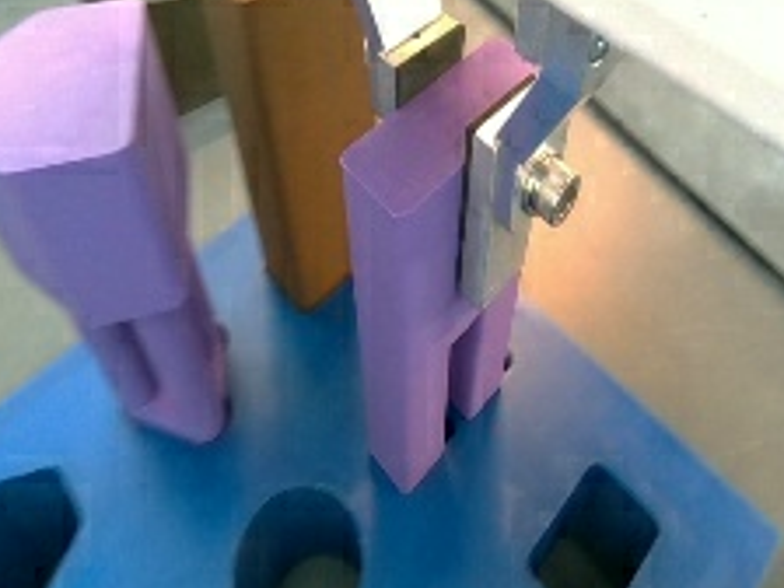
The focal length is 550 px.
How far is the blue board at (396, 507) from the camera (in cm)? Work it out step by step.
Physical size ≈ 23.5 cm
Endpoints: (75, 507), (747, 507)
Size in pixels = 747 − 75 = 672 px
Distance from the camera = focal length × physical size / size in pixels = 550 × 23.5 / 672 = 19.2 cm
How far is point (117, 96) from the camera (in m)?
0.128
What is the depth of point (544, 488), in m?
0.194
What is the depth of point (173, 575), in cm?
17.8
